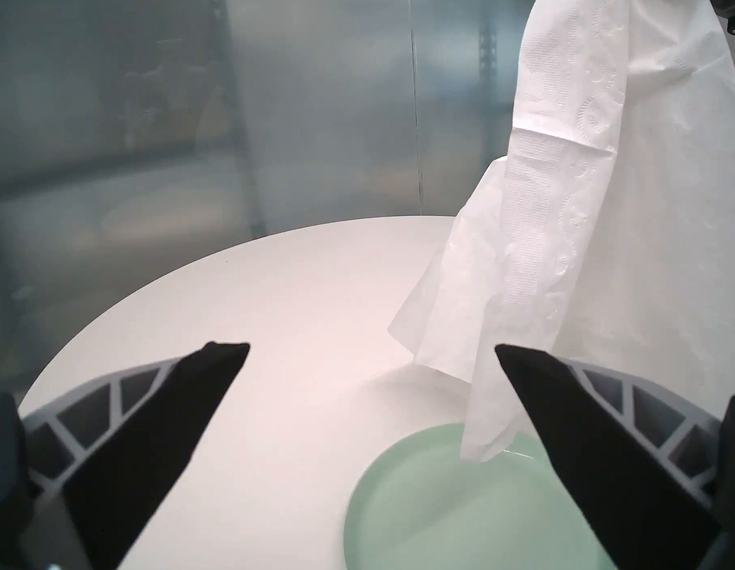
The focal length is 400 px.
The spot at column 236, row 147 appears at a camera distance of 88.2 cm.
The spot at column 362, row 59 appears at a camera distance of 89.9 cm.
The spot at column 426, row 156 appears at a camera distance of 107.9 cm.
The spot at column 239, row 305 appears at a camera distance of 62.6 cm.
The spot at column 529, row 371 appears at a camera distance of 9.6 cm.
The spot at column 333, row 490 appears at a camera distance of 32.9 cm.
